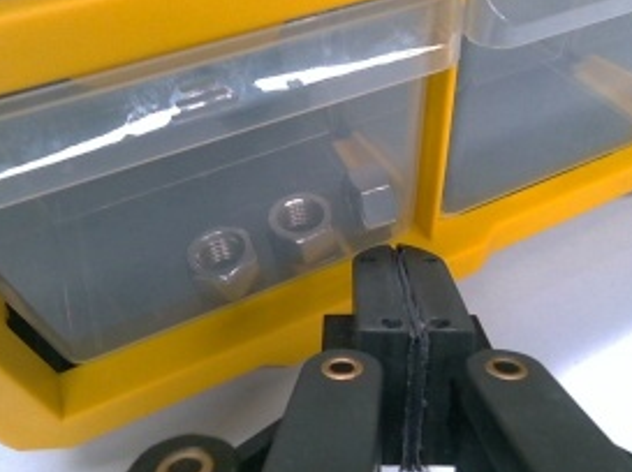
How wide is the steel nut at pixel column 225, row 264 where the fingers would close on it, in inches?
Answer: 0.7 inches
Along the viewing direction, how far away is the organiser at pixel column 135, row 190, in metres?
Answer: 0.111 metres
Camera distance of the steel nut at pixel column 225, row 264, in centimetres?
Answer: 14.3 centimetres
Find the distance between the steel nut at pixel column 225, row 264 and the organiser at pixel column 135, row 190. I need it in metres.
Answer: 0.038 metres
